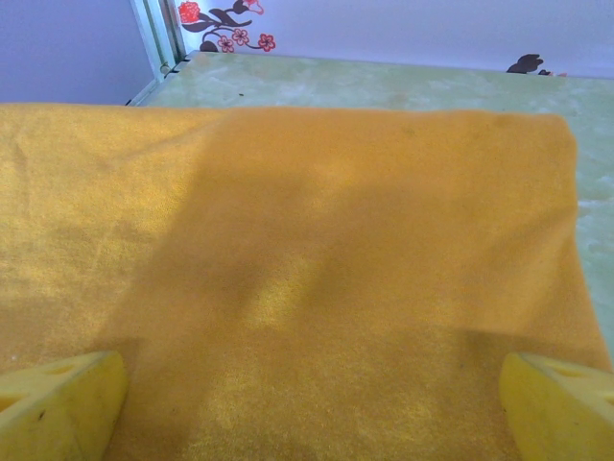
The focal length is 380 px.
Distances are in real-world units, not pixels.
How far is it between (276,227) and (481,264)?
0.068m

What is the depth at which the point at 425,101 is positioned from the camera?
32.9 centimetres

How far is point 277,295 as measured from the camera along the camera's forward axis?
0.108 m

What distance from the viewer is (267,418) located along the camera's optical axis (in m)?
0.090

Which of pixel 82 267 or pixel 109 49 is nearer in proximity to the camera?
pixel 82 267

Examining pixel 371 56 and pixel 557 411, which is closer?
pixel 557 411

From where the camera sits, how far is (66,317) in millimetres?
107

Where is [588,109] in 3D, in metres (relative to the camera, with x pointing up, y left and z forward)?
(0.103, -0.239, 0.316)

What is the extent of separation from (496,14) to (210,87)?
28.8 centimetres

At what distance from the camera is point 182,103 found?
33.5 centimetres

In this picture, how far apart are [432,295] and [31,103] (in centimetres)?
18.9

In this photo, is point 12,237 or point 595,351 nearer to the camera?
point 595,351

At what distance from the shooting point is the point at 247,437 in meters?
0.087

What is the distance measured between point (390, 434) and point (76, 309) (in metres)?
0.093

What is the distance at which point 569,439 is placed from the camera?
7.1cm

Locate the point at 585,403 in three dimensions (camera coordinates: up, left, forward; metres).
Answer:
(-0.031, -0.050, 0.066)

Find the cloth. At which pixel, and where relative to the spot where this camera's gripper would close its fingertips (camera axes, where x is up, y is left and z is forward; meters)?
(288, 269), offset (0.018, 0.007, 0.018)

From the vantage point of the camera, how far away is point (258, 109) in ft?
0.505
